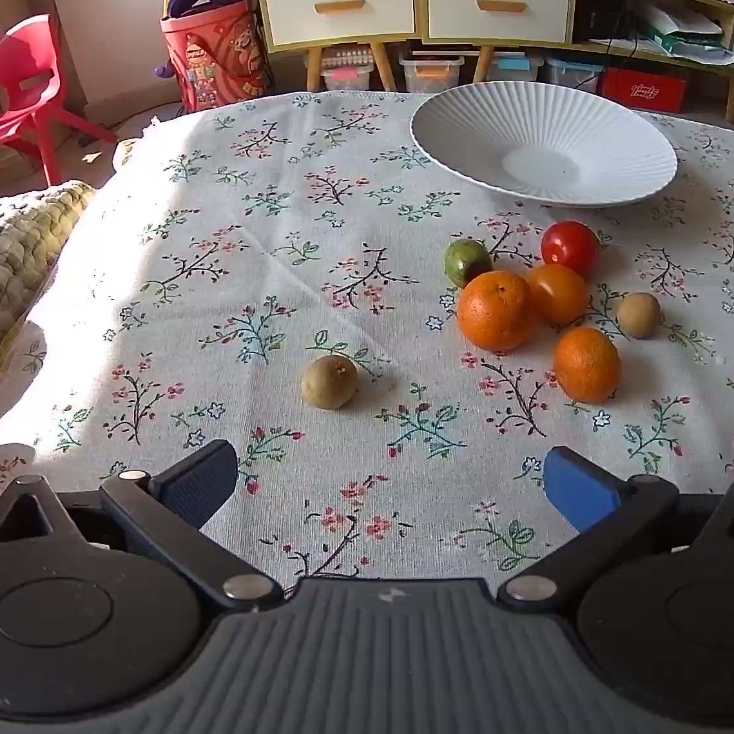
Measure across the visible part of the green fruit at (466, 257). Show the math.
Actual size ≈ 2.7 cm
Opposite edges: (444, 272), (485, 246)
Size in pixels = √((485 - 444)² + (272 - 246)²) = 49 px
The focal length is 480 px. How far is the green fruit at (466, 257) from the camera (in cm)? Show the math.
Depth = focal length · actual size / size in pixels = 480 · 2.7 / 49 = 26.4 cm
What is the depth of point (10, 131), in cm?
84.2
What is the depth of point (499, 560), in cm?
17.6
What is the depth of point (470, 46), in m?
1.085
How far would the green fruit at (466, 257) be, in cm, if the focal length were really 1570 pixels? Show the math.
Depth = focal length · actual size / size in pixels = 1570 · 2.7 / 49 = 86.5 cm
